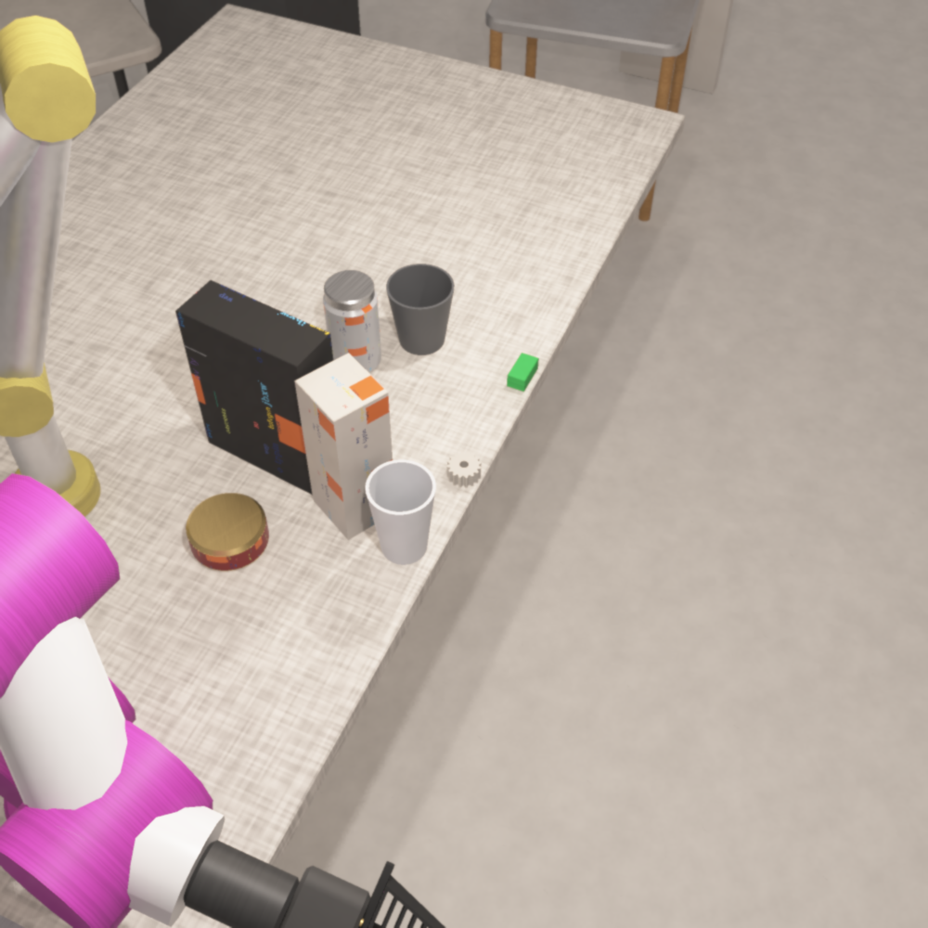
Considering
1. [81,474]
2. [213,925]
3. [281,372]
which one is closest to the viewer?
[213,925]

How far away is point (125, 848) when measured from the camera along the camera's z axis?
0.72m

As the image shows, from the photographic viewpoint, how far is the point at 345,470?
3.822ft

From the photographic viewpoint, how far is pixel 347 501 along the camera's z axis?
120.3 cm

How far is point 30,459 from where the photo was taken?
119.5 cm

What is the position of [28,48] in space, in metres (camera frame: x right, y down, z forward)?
(-0.341, -0.325, 0.901)

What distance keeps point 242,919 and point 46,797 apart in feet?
0.48

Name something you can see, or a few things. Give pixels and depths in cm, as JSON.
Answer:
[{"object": "box", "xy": [343, 439], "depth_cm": 113.1}, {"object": "gear", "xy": [464, 470], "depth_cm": 129.2}]

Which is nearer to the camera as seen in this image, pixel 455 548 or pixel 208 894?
pixel 208 894

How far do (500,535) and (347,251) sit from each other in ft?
2.52

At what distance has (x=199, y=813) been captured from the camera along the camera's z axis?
75.6 cm

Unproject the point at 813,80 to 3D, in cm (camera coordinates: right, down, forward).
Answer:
(96.0, -105.5, 316.3)

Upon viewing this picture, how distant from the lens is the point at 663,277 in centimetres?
263.7

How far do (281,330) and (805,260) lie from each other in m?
1.83

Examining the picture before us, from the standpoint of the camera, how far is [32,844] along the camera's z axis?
2.322 feet

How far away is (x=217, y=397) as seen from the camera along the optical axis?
4.121ft

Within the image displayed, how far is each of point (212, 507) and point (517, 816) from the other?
84.6cm

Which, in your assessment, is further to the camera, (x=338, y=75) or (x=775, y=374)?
(x=775, y=374)
